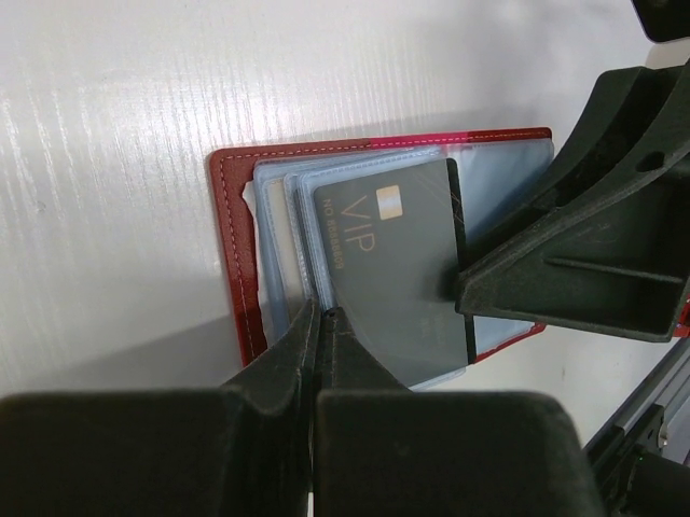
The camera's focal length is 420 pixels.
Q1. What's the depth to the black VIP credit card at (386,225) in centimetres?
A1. 15.1 cm

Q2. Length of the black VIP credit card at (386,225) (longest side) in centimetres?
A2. 8.3 cm

